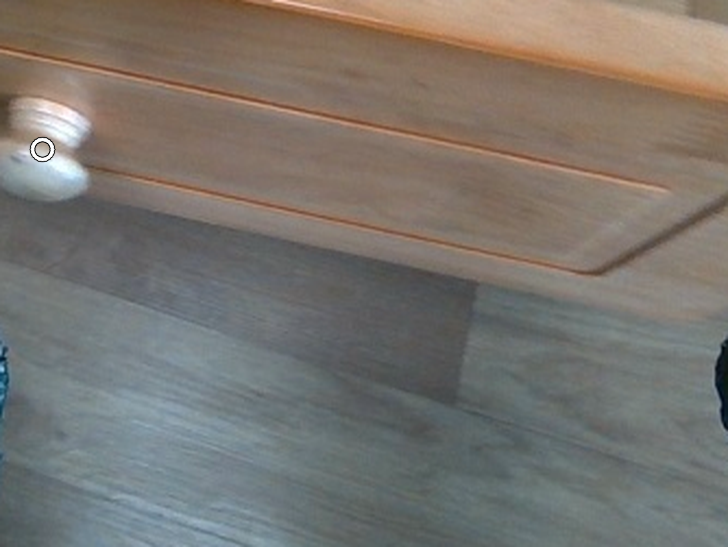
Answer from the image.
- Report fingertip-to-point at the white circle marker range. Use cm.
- 11.5 centimeters.
